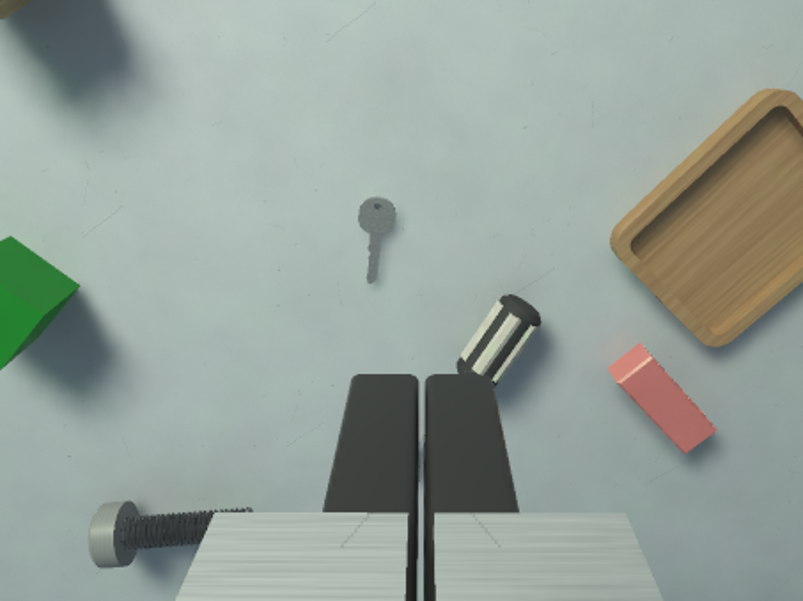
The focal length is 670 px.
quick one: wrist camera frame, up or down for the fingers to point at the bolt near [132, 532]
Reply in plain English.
Down, toward the bolt near [132, 532].

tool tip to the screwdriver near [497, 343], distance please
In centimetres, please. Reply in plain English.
The fingertips are 24.1 centimetres from the screwdriver near [497, 343].

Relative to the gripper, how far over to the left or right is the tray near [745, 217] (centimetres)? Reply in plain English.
Roughly 17.5 centimetres to the right for the tray near [745, 217].

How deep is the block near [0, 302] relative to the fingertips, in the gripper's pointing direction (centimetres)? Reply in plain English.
19.7 centimetres.

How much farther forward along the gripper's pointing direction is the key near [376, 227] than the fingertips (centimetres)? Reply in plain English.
Approximately 24.2 centimetres.

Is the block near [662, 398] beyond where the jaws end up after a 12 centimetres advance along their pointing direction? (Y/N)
Y.

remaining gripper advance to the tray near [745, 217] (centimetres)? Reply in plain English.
25.2 centimetres forward.

